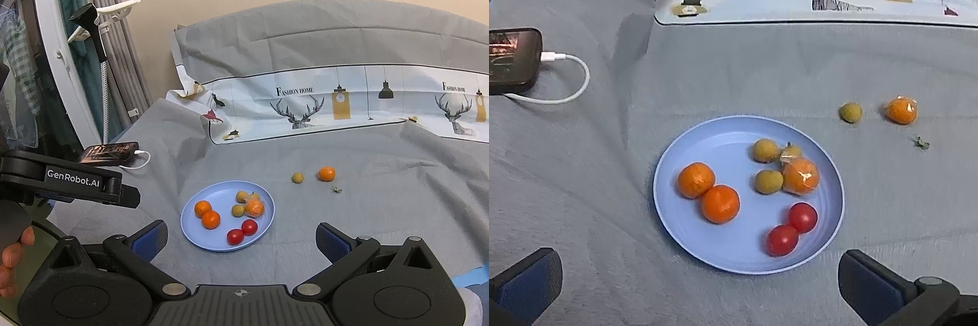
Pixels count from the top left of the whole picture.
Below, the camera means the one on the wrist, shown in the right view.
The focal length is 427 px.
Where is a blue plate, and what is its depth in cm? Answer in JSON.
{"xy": [708, 146], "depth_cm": 48.1}
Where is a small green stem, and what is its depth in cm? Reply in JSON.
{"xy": [921, 142], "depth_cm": 50.1}
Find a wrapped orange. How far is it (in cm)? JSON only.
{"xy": [902, 109], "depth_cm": 51.3}
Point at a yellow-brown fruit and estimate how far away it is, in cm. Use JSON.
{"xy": [850, 112], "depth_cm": 52.4}
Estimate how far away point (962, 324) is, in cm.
7.9
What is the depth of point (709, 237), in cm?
41.5
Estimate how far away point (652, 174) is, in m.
0.452
